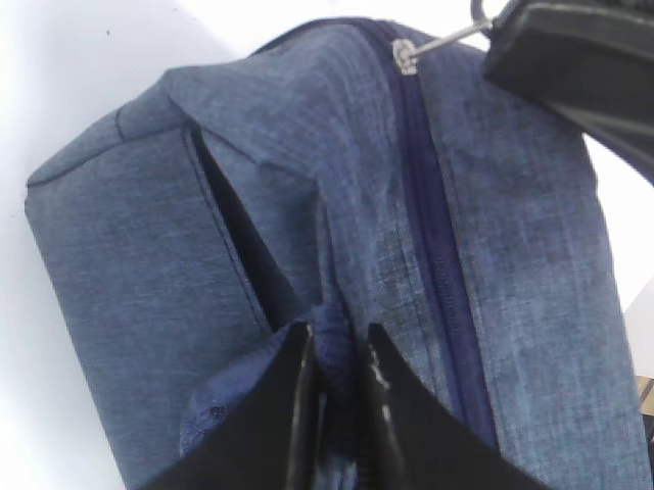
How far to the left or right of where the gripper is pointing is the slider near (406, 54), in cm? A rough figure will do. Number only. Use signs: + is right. 2
